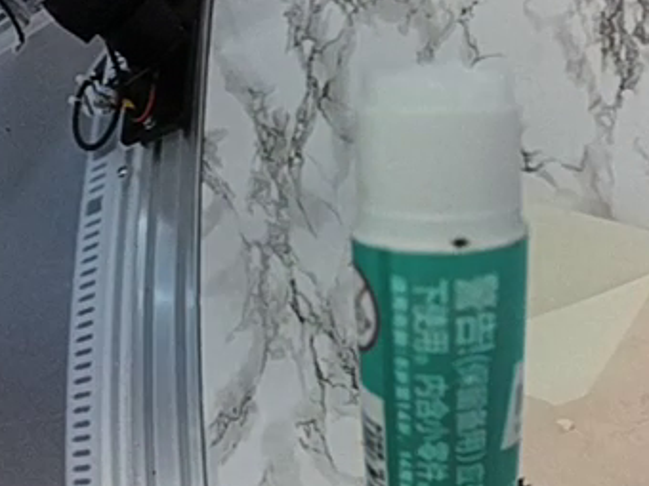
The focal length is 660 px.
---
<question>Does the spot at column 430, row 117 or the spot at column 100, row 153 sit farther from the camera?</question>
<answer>spot at column 100, row 153</answer>
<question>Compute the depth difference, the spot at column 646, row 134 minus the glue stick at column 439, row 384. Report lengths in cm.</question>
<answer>27.4</answer>
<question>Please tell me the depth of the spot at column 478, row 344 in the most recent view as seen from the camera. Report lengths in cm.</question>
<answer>6.2</answer>
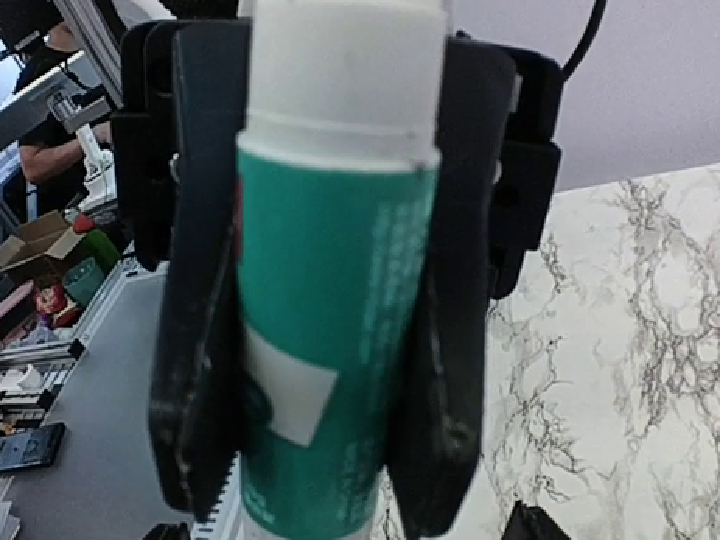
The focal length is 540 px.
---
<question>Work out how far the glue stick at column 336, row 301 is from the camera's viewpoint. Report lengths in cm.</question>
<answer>4.8</answer>
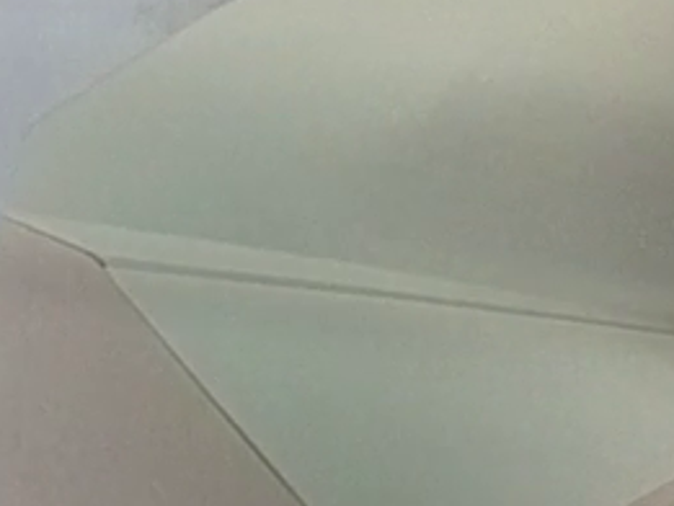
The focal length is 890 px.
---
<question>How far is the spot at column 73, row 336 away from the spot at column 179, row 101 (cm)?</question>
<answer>4.3</answer>
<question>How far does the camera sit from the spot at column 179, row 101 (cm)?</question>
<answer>14.6</answer>
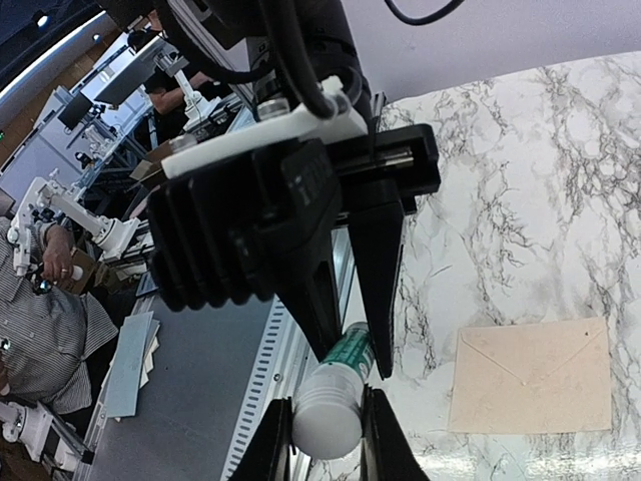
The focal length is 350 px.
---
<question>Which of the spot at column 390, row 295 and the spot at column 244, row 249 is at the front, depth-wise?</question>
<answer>spot at column 244, row 249</answer>
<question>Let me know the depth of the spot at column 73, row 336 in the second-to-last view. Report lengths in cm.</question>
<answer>14.5</answer>
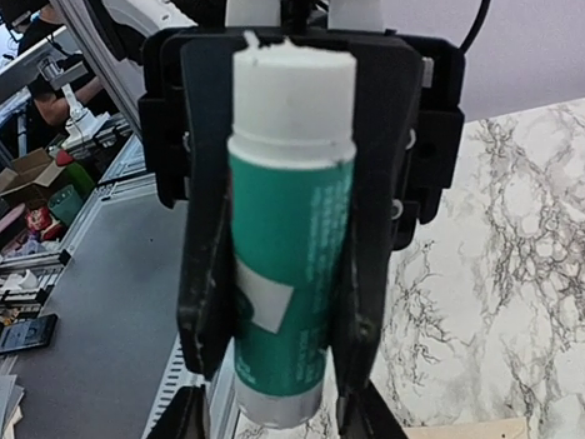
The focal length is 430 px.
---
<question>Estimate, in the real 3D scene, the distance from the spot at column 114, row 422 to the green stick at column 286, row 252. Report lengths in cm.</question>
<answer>57.2</answer>
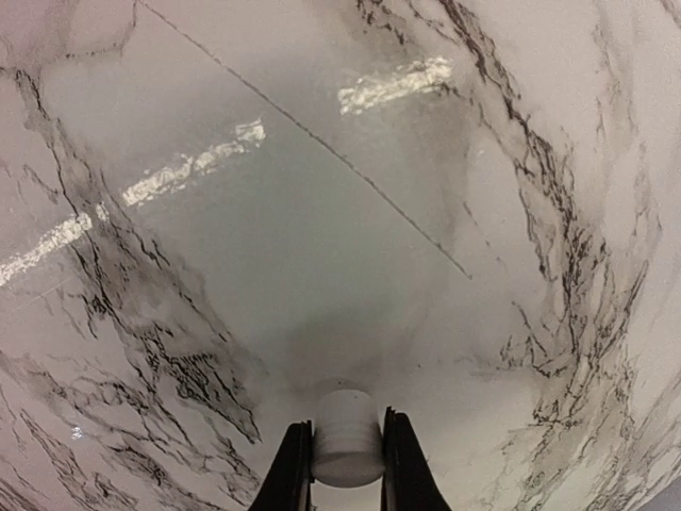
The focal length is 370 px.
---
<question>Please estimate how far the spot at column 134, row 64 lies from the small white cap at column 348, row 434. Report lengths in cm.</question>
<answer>10.4</answer>
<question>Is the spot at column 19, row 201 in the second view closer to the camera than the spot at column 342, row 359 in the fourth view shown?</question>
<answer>no</answer>
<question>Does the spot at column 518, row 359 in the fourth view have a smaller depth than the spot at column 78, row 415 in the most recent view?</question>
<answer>no</answer>
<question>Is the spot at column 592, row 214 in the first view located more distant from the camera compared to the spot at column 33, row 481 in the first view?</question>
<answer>no</answer>
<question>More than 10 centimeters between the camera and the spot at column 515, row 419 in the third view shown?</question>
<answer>yes</answer>
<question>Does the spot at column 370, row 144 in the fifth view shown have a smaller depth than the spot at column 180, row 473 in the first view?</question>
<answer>yes</answer>
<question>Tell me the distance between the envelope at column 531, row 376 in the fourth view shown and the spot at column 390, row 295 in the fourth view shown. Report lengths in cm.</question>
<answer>24.6</answer>
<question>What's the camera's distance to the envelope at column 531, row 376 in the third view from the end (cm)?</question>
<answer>26.6</answer>
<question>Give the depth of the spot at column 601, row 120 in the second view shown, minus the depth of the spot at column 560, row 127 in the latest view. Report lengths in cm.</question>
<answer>56.1</answer>
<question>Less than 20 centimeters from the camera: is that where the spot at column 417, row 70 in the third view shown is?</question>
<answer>yes</answer>
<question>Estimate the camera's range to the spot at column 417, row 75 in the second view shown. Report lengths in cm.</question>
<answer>4.2</answer>
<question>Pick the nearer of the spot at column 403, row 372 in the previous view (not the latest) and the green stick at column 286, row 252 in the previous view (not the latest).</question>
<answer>green stick at column 286, row 252 in the previous view (not the latest)</answer>
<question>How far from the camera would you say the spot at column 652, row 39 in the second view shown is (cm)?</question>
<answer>56.3</answer>
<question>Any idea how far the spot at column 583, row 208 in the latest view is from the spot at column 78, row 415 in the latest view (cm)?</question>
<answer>18.6</answer>
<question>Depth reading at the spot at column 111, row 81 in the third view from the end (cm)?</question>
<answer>79.3</answer>
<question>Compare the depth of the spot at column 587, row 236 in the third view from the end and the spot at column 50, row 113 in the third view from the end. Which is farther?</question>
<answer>spot at column 50, row 113 in the third view from the end</answer>
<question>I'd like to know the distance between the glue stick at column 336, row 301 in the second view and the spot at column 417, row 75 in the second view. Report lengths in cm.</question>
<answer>2.1</answer>
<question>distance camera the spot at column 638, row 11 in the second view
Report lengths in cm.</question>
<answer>54.5</answer>
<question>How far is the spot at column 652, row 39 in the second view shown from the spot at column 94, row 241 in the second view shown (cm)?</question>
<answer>261.5</answer>
